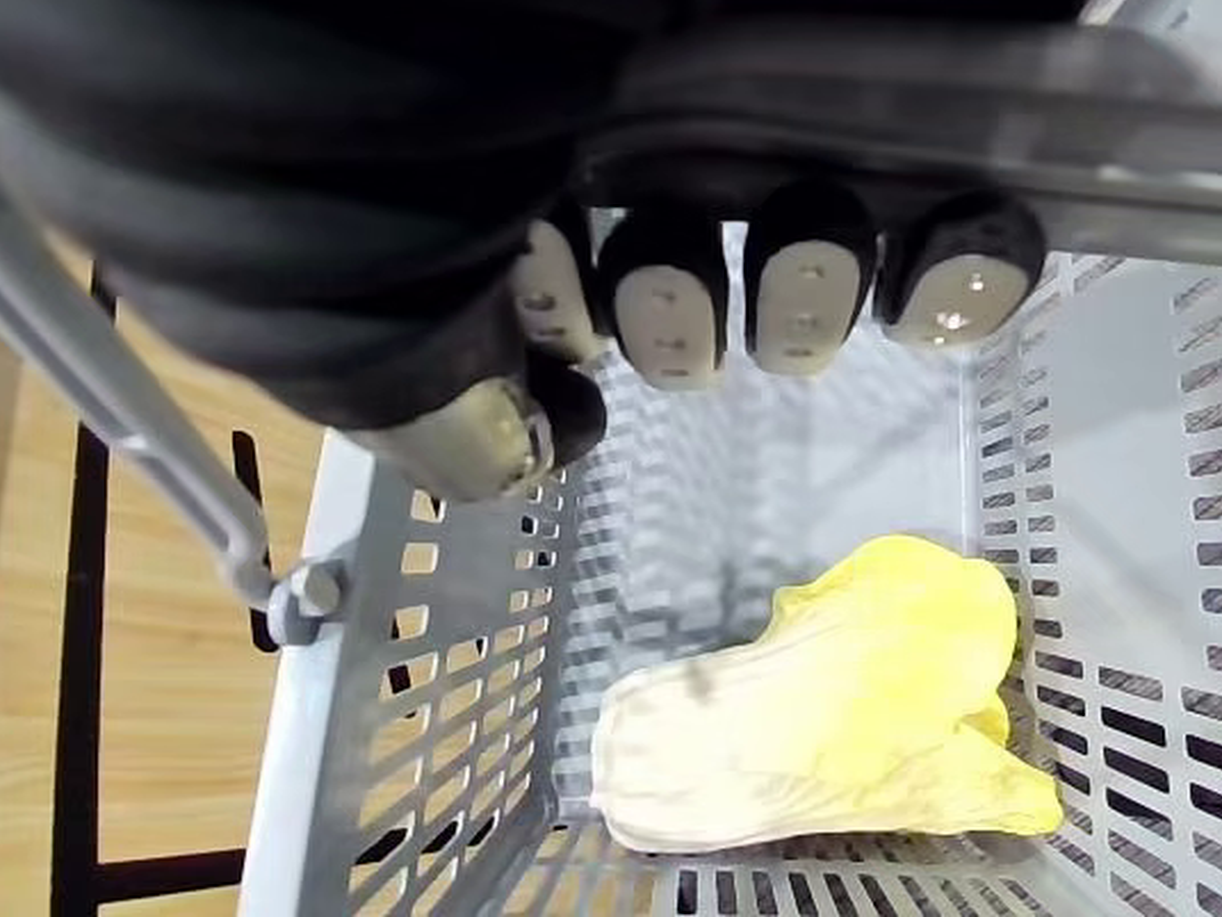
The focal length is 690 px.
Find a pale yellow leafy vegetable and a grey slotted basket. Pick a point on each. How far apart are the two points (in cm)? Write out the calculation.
Pale yellow leafy vegetable: at (860, 712), depth ≈ 27.5 cm
Grey slotted basket: at (1134, 450), depth ≈ 23.8 cm
Difference across the image ≈ 13.7 cm
Depth difference = 27.5 − 23.8 = 3.7 cm
Total distance = √(difference across the image² + depth difference²) = √(13.7² + 3.7²) = 14.2 cm
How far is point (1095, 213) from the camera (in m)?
0.087
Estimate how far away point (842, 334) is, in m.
0.096
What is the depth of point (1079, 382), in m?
0.268
